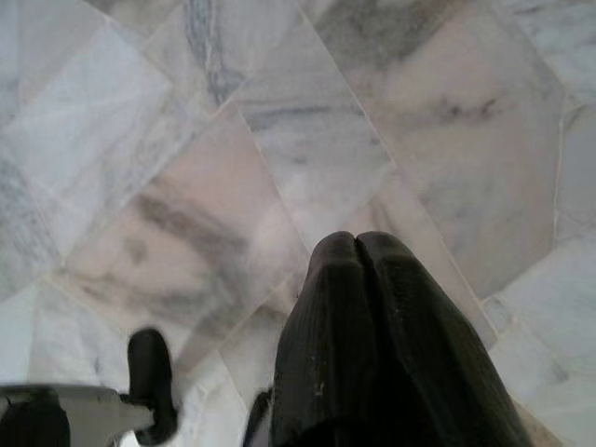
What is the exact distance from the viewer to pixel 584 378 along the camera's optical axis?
0.599 m

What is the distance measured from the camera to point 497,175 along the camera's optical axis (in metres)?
0.646

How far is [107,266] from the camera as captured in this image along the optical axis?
696 millimetres

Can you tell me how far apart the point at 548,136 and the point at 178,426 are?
814 mm

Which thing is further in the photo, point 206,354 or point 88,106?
point 88,106

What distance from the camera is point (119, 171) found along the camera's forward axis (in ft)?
2.353

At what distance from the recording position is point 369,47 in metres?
0.695

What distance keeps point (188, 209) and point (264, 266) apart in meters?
0.175

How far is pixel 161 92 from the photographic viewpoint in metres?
0.727

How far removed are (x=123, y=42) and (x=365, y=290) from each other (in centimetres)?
86.2

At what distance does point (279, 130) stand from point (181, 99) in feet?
0.673

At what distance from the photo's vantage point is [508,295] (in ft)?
2.047

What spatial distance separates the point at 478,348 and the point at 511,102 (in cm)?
72.5

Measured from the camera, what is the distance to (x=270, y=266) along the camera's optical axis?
66.5 centimetres

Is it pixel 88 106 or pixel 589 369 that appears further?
pixel 88 106

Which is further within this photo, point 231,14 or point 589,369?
point 231,14

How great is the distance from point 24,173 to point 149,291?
1.171 ft

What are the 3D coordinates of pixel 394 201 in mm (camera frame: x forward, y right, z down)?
(658, 169, -37)

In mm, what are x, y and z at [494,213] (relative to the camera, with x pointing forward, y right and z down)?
(640, 336, -15)

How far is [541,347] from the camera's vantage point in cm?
61.0

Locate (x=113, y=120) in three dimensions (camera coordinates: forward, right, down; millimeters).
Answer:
(733, -360, -200)
